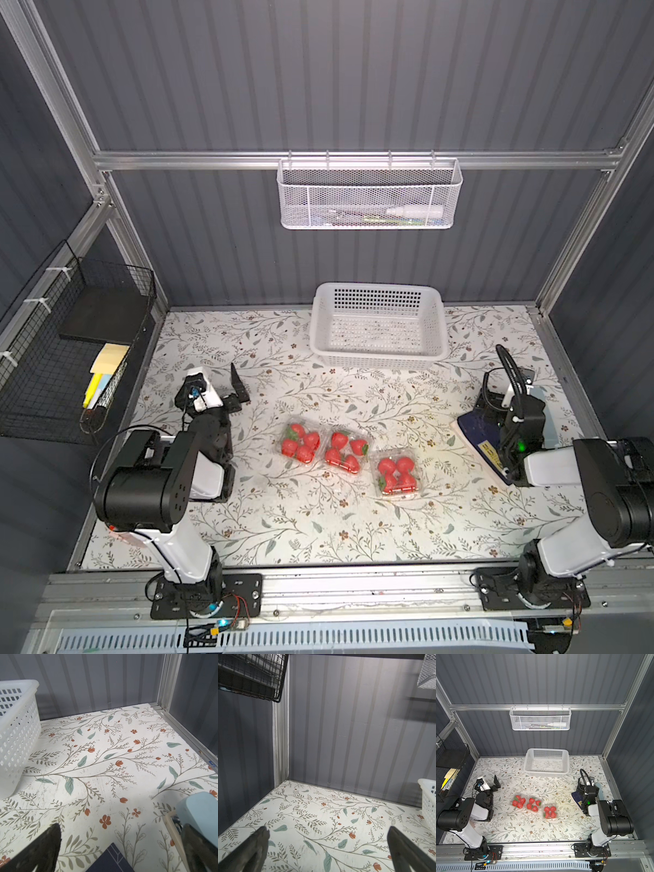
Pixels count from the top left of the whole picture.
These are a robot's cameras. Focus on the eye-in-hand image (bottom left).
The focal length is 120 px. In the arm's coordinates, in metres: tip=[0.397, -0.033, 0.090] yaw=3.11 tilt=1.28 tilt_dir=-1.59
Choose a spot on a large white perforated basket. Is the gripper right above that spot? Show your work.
Large white perforated basket: pixel (10, 733)
Where the gripper would land: (124, 853)
Error right in the image ~ -0.168 m
Error up in the image ~ 0.121 m
Image right, in the arm's axes = (cos(yaw), sin(yaw)) = (cos(3.11), sin(3.11)) = (-1.000, 0.032)
Image up, in the arm's axes = (-sin(yaw), cos(yaw)) = (-0.032, -1.000)
Move = error right * image right + error up * image up = -0.168 * (-1.000, 0.032) + 0.121 * (-0.032, -1.000) = (0.164, -0.126) m
Target = tip + move = (0.397, -0.033) + (0.164, -0.126) = (0.561, -0.159) m
Distance to move = sqrt(0.164**2 + (-0.126)**2) = 0.207 m
Lined up (within 0.02 m)? 0.207 >= 0.02, so no
